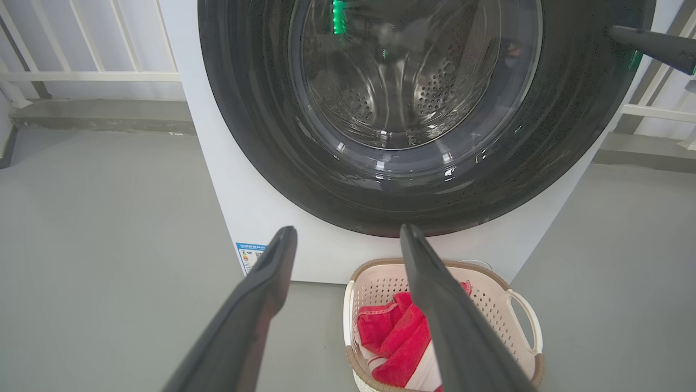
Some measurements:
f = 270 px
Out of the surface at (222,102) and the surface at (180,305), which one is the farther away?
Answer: My answer is the surface at (180,305).
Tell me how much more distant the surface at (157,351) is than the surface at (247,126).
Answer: Just about 12.8 cm.
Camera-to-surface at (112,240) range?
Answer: It's roughly 66.7 cm from the lens.
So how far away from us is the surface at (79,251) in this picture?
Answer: I'd say 63.5 cm.
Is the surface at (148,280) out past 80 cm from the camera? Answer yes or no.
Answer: no
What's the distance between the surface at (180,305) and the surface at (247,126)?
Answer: I get 44.4 cm.
